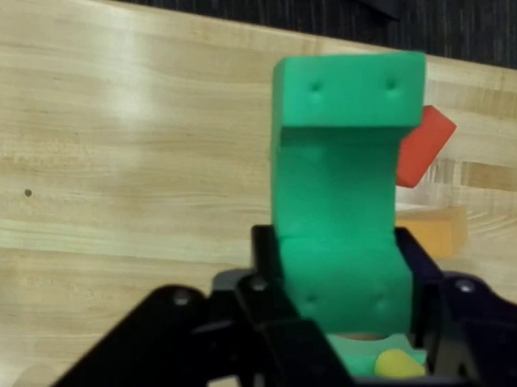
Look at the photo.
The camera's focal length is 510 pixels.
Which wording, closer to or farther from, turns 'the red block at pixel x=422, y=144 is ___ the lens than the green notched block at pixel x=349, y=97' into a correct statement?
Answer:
Farther from.
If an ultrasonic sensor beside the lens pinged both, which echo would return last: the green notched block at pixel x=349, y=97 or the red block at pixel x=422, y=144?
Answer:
The red block.
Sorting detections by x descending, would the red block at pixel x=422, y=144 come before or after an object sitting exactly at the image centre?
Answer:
Before.
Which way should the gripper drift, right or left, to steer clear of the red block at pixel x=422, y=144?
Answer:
Left.
